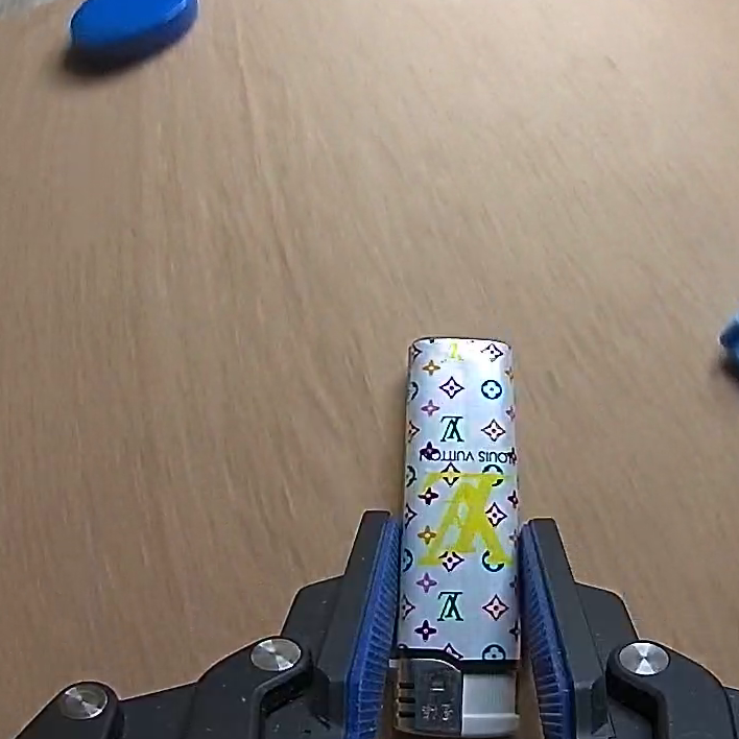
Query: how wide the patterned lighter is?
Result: Around 0.021 m.
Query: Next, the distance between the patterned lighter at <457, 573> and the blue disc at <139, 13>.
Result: Around 0.210 m.
